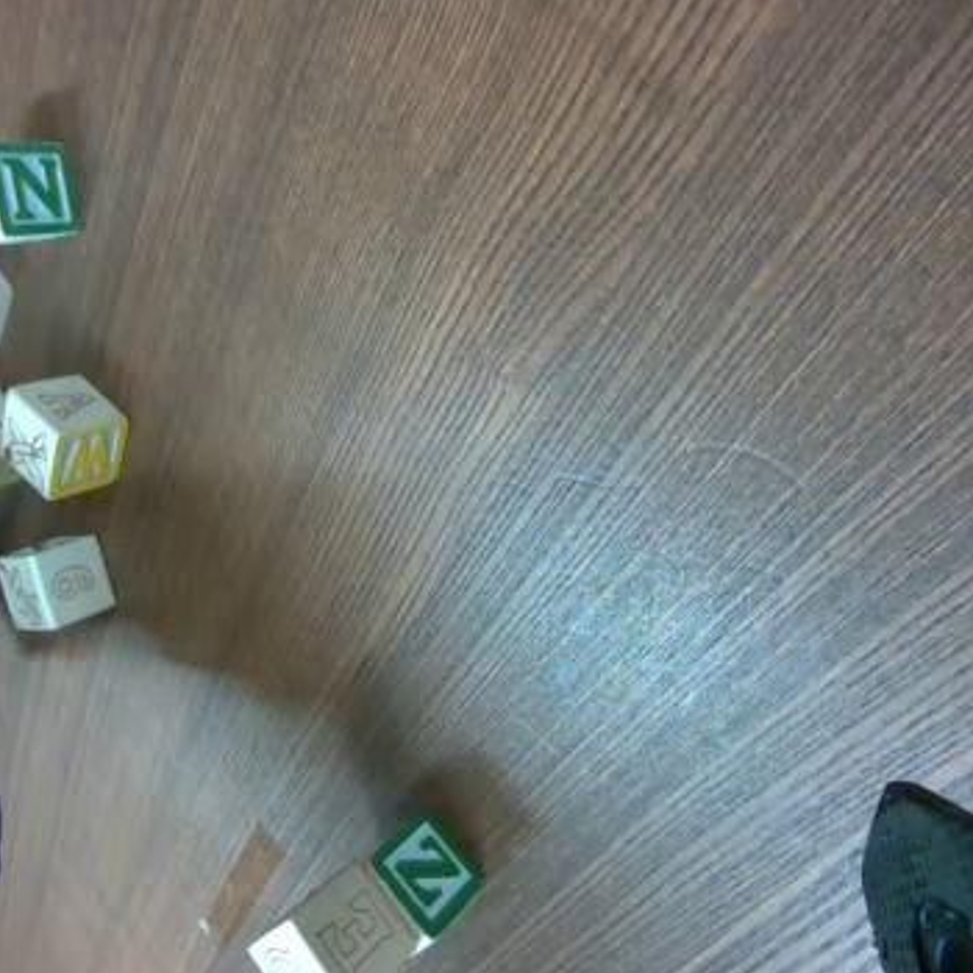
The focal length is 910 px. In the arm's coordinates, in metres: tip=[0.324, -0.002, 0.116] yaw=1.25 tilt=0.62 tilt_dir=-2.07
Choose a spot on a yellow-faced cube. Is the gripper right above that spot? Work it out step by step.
Yellow-faced cube: at (62, 421)
Spot straight below the gripper: (779, 505)
Gap right in the image ≈ -0.232 m
Gap up in the image ≈ -0.012 m, after correcting for the viewing angle (in raw pixels, the point is above the landing spot)
Image right, in the arm's axes = (cos(yaw), sin(yaw)) = (cos(1.25), sin(1.25)) = (0.315, 0.949)
Image up, in the arm's axes = (-sin(yaw), cos(yaw)) = (-0.949, 0.315)
Move = gap right × image right + gap up × image up = -0.232 × (0.315, 0.949) + (-0.012) × (-0.949, 0.315) = (-0.062, -0.224) m
Target = tip + move = (0.324, -0.002) + (-0.062, -0.224) = (0.262, -0.226) m
Length of the move = √((-0.062)² + (-0.224)²) = 0.232 m
Lined up (within 0.02 m)? 0.232 ≥ 0.02, so no
